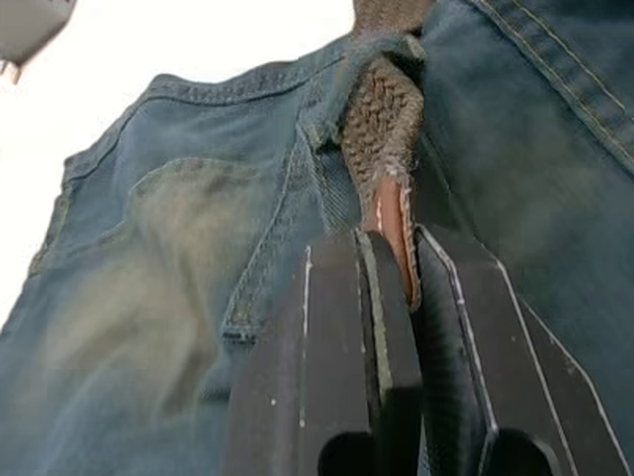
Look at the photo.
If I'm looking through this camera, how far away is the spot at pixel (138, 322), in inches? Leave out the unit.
10.3
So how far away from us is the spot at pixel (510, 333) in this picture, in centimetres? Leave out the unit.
6.7
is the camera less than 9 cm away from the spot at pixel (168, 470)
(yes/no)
no
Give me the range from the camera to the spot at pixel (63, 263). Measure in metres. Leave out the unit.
0.347
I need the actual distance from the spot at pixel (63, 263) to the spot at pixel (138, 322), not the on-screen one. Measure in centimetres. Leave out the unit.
10.9
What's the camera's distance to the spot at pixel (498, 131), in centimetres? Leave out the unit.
17.6
